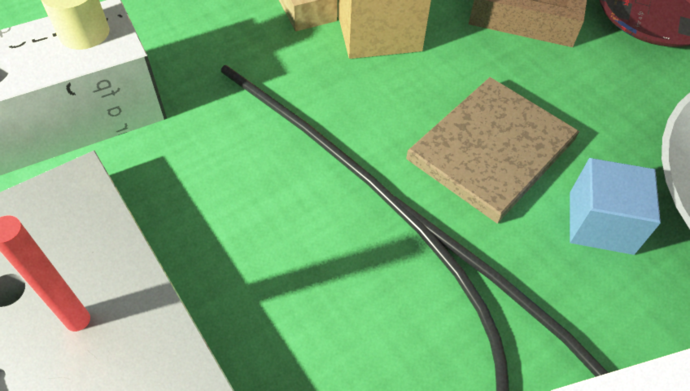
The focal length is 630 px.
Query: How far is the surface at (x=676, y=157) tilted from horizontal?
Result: 32°
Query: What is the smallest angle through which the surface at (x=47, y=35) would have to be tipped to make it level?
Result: 0°
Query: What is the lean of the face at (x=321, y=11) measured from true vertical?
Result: 0°
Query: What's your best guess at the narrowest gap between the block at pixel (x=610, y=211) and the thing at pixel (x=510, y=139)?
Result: 0.6 inches
